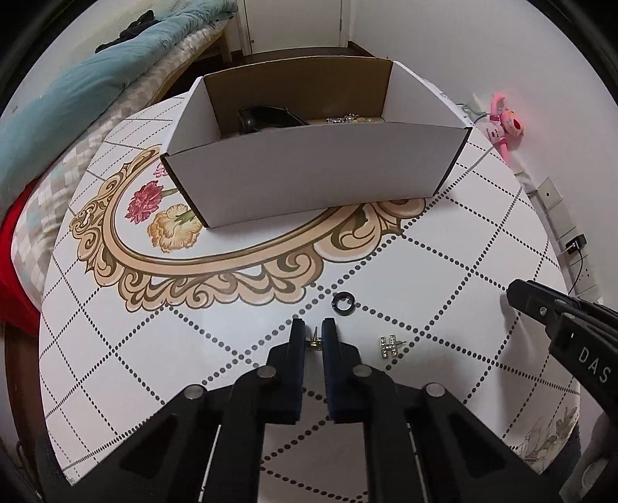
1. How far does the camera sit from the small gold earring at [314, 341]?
Close to 125mm.
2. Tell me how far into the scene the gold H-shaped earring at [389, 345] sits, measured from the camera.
Looks like 123mm.
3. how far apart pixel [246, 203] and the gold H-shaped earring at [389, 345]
About 119mm, straight-line.
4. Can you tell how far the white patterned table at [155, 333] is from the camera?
Roughly 125mm.
